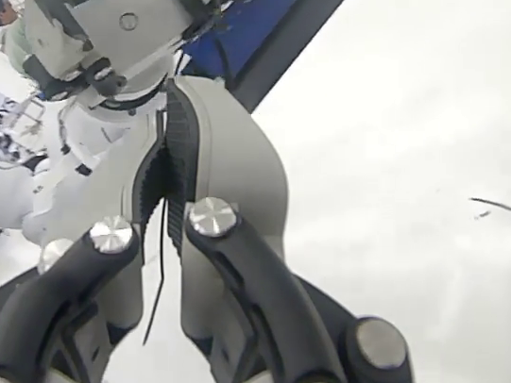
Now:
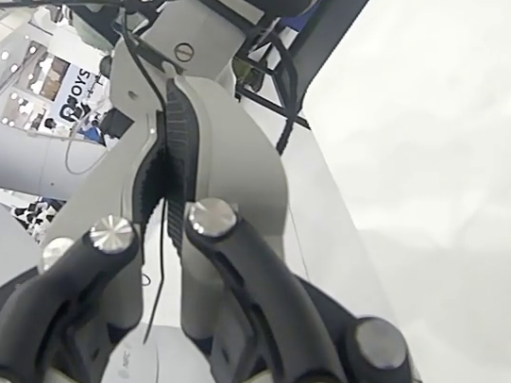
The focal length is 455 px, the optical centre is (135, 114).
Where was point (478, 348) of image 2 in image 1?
out of view
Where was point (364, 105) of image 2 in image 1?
[284, 155]
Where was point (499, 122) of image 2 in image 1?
[405, 179]
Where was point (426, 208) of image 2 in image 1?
[337, 257]
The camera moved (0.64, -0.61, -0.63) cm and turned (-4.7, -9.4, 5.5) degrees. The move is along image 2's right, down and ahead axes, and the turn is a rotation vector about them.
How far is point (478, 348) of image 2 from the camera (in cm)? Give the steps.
Match in image 1: out of view, so can't triangulate
Estimated depth ≈ 31.8 cm
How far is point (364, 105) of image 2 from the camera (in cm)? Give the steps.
Match in image 1: (284, 155)
Lens distortion: small
Without the rotation = (284, 155) rotated by (4.7, 9.4, -5.5) degrees = (373, 100)
Parallax in x = 373 - 364 = 9 px, too small to triangulate
Estimated depth ≈ 59.9 cm
